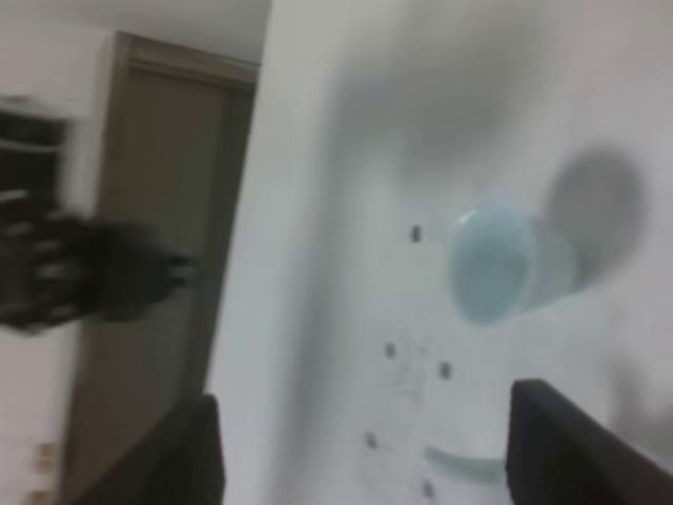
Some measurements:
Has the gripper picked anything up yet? No, the dark gripper fingers are apart and there is nothing between them.
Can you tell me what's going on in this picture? A blurry, tilted view shows a white tabletop with a pale blue-green cup, a few small dark pieces and a pale green curved object near the edge of the picture. Dark gripper fingers show along the bottom, and a dark piece of equipment stands off to the left in front of a brownish panel.
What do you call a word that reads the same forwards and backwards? A palindrome
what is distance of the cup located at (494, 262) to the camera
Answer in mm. 290
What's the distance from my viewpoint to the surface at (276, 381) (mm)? 597
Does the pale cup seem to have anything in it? No, it looks empty.
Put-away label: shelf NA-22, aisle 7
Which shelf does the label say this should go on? Shelf NA-22
